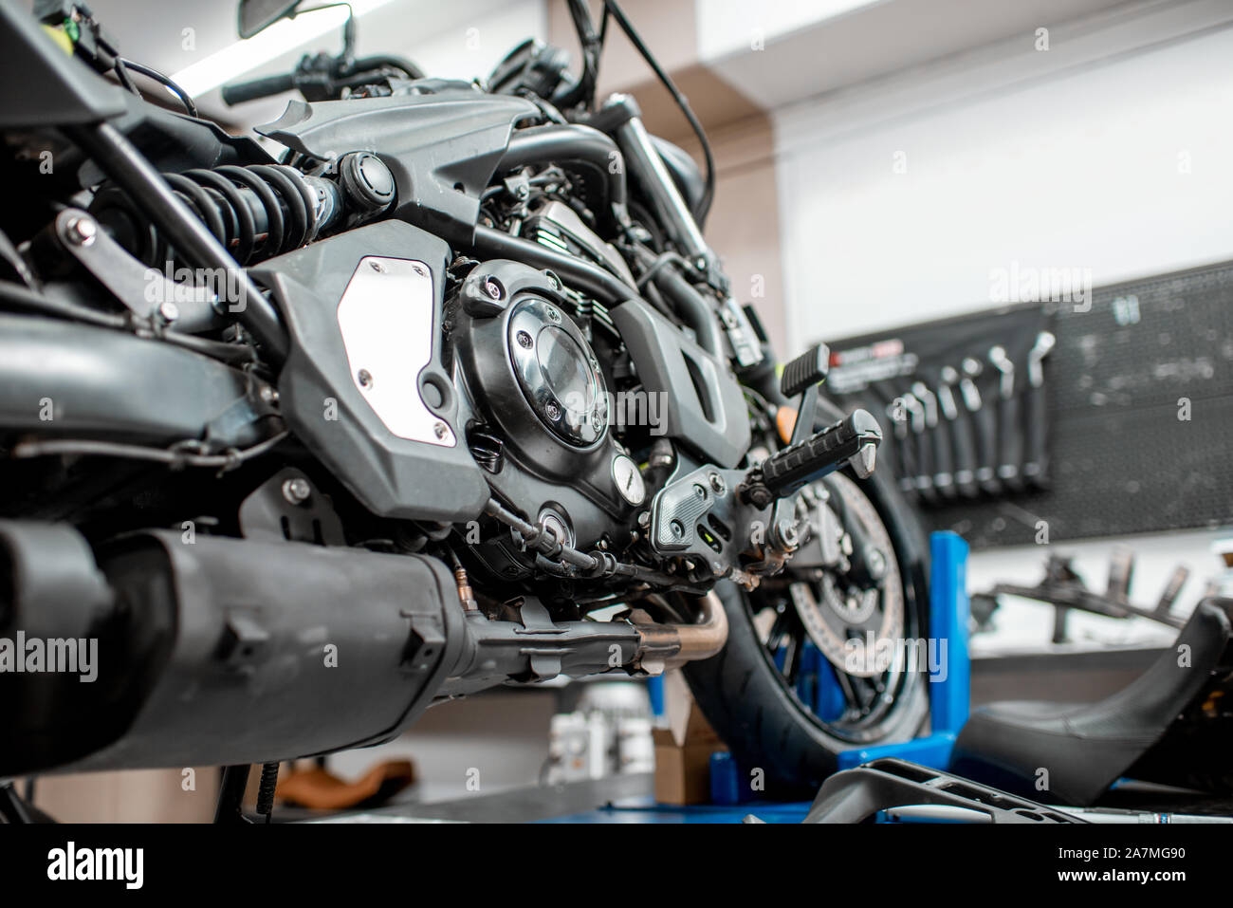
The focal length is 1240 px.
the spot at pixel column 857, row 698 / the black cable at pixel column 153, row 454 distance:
107.5cm
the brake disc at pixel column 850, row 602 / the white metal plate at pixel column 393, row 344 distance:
86.1cm
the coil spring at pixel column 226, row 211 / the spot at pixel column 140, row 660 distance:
37.4cm
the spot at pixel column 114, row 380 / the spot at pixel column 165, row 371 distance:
3.9cm
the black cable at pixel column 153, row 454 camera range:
86.9cm
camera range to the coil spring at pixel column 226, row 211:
99.2cm
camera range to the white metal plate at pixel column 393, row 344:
101.2cm
